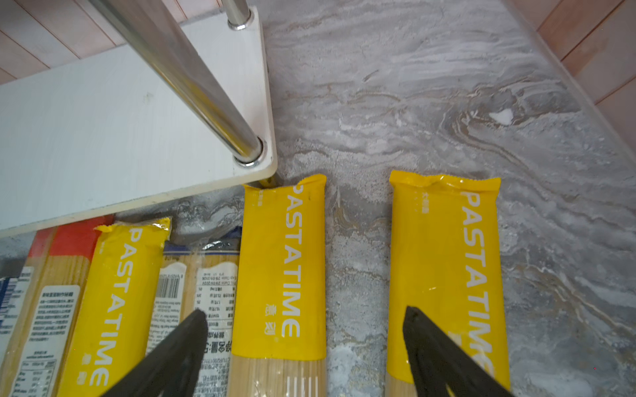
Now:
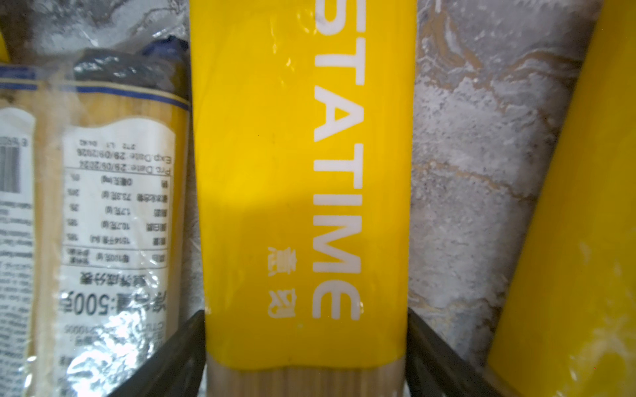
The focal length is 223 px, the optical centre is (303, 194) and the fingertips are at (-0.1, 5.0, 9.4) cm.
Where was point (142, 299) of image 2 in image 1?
[222, 344]
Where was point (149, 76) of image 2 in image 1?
[230, 246]
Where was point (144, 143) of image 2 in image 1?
[227, 272]
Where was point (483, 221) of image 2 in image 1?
[373, 293]
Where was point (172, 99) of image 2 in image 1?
[237, 252]
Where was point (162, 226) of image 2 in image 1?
[232, 308]
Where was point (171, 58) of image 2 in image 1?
[237, 237]
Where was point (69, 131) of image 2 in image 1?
[199, 270]
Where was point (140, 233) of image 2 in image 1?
[223, 312]
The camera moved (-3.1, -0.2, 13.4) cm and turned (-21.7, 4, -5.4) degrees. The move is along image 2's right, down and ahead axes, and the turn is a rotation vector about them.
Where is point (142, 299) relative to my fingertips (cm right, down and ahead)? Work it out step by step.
Match in image 1: (222, 344)
Lens distortion: small
With the camera's turn undone = (222, 344) rotated by (21.7, -4, 5.4) degrees = (209, 237)
Shift in x = 209 - 142 = 67 px
Pixels from centre = 209 - 303 = -94 px
Depth = (focal length · move right - pixels from centre · move ahead) / shift = (223 · (-3.1) - (-94) · 13.4) / 67 = (-691.3 - (-1259.6)) / 67 = 568.3 / 67 = 8.5 cm
Right of the camera ≈ -6.1 cm
Down from the camera ≈ 3.8 cm
From the fingertips = (right, down, depth) - fingertips = (-6.1, 3.8, 8.5) - (-0.1, 5.0, 9.4) = (-6.0, -1.2, -0.9) cm
If I closed now, would that point be between the fingertips? no
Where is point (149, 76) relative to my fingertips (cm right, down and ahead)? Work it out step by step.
Match in image 1: (230, 246)
Lens distortion: small, but non-square pixels can throw off triangulation
Estimated depth ≈ 8.4 cm
Right of the camera ≈ -5.8 cm
Down from the camera ≈ -4.2 cm
From the fingertips = (right, down, depth) - fingertips = (-5.8, -4.2, 8.4) - (-0.1, 5.0, 9.4) = (-5.7, -9.2, -1.0) cm
If I closed now, would that point be between the fingertips? no
